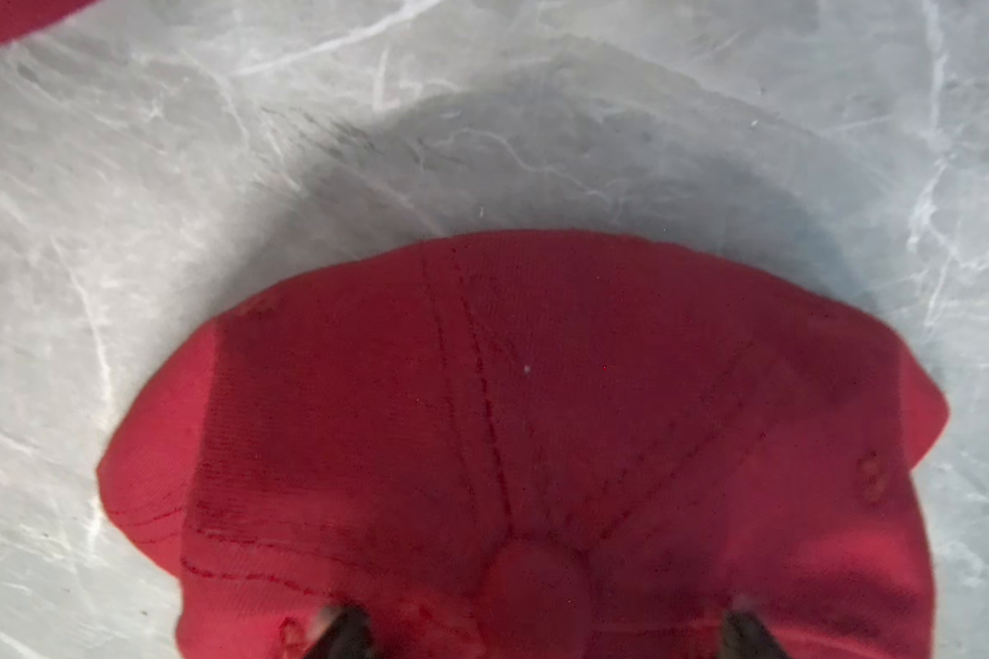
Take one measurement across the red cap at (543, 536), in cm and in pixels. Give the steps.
Real span ≈ 17.9 cm
Opposite edges: (129, 536), (924, 536)
Span in pixels = 924 - 129 = 795 px
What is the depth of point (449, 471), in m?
0.086
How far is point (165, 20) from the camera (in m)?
0.127
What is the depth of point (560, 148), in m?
0.140
